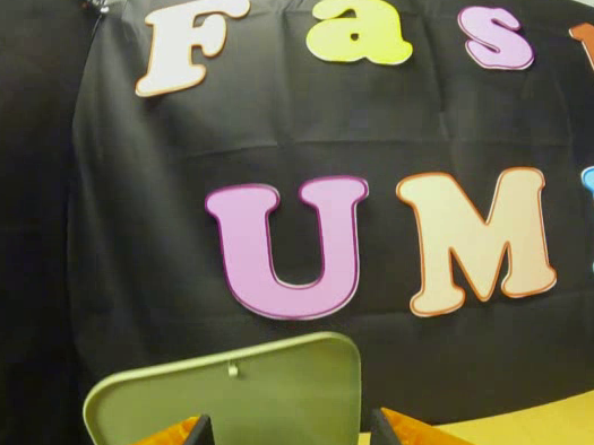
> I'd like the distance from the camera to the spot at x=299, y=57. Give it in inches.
27
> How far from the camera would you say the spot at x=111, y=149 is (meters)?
0.69
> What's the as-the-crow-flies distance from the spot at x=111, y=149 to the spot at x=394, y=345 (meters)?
0.73
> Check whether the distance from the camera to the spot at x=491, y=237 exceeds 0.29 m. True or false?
True
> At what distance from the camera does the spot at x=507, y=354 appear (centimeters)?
61
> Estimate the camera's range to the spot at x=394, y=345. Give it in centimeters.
63
